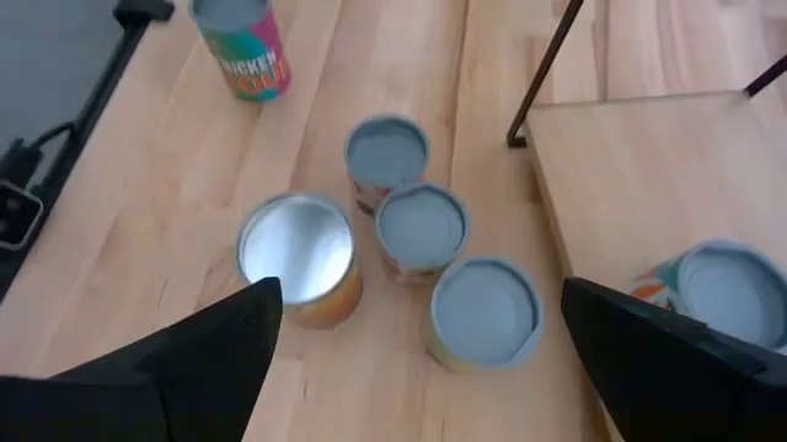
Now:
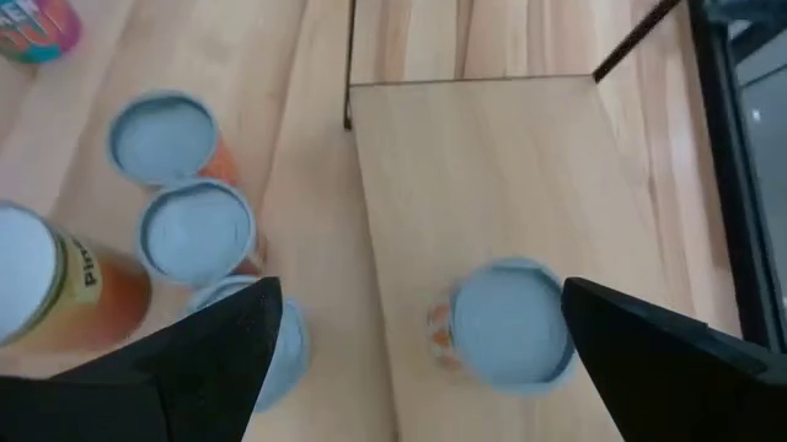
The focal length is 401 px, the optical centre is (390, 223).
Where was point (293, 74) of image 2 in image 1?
[459, 102]
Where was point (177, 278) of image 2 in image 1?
[412, 262]
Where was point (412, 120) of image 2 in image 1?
[583, 135]
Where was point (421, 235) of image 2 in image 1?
[605, 231]
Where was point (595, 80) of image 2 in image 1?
[748, 96]
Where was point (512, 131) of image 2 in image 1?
[674, 142]
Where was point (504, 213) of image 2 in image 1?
[678, 212]
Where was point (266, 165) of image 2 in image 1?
[446, 177]
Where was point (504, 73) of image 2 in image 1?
[645, 93]
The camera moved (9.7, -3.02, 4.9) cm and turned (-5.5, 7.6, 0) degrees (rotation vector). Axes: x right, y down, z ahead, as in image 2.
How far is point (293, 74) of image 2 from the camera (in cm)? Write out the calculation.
Match in image 1: (459, 102)
Lens distortion: small
Corrected for the turn = (459, 102) rotated by (5.5, -7.6, 0) degrees = (407, 61)
Shift in x = 407 - 293 = 114 px
Pixels from centre = 407 - 390 = 17 px
Depth = (focal length * move right - pixels from centre * move ahead) / shift = (401 * 9.7 - 17 * 4.9) / 114 = (3889.7 - 83.3) / 114 = 3806.4 / 114 = 33.4 cm
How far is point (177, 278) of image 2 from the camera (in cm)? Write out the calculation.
Match in image 1: (412, 262)
Lens distortion: small
Corrected for the turn = (412, 262) rotated by (5.5, -7.6, 0) degrees = (359, 223)
Shift in x = 359 - 177 = 182 px
Pixels from centre = 359 - 390 = -31 px
Depth = (focal length * move right - pixels from centre * move ahead) / shift = (401 * 9.7 - (-31) * 4.9) / 182 = (3889.7 - (-151.9)) / 182 = 4041.6 / 182 = 22.2 cm
